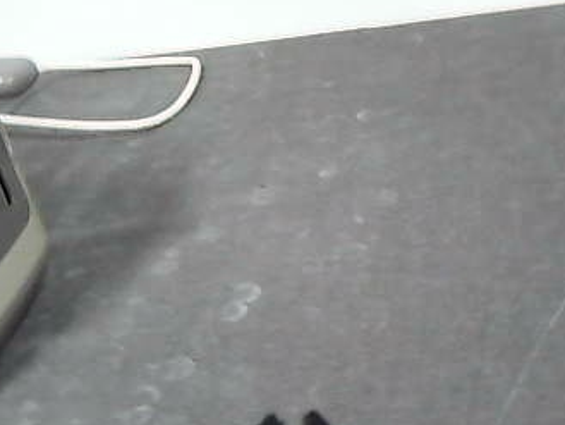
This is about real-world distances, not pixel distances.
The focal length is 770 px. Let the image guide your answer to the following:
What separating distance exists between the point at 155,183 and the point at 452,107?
210mm

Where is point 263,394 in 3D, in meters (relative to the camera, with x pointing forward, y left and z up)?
(0.316, 0.008, -0.075)

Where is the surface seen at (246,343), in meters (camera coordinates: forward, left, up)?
(0.348, 0.016, -0.059)

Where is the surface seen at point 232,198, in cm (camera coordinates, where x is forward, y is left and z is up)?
(47.3, 3.0, 0.8)

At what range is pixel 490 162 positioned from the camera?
0.458 meters

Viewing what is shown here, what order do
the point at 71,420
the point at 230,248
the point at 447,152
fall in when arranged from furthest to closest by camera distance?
the point at 447,152, the point at 230,248, the point at 71,420

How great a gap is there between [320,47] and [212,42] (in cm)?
11.5

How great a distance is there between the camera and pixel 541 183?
0.428 metres

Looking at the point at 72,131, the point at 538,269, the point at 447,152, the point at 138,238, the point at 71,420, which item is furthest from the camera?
the point at 72,131

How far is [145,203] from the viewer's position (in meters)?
0.488

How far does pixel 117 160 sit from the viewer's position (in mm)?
554

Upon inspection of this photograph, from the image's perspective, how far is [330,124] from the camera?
1.791ft

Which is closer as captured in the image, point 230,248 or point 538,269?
point 538,269

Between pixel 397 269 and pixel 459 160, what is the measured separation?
0.384ft

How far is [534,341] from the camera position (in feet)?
1.039

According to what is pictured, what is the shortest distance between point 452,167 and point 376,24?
29.7cm

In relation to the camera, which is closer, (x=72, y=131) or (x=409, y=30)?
(x=72, y=131)

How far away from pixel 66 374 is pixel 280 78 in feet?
1.190

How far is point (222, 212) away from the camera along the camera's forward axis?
1.516 ft

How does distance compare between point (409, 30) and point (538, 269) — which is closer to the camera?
point (538, 269)

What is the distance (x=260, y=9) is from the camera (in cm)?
72.8

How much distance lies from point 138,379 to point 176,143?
0.846 ft

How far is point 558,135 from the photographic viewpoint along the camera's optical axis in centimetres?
47.5
